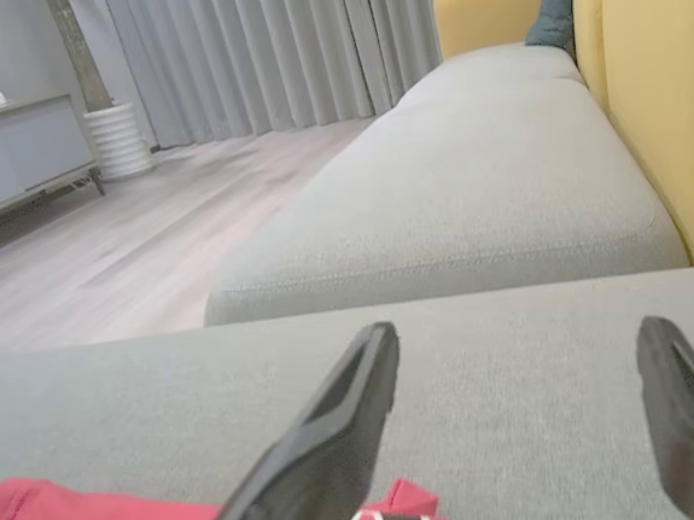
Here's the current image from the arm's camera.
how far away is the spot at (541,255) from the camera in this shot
23.6 in, roughly.
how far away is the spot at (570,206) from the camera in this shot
25.3 in, roughly.
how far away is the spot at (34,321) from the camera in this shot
74.0 in, roughly.
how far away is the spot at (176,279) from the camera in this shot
74.6 in, roughly.
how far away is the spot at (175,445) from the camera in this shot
14.4 in, roughly.
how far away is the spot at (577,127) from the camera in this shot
37.3 in, roughly.
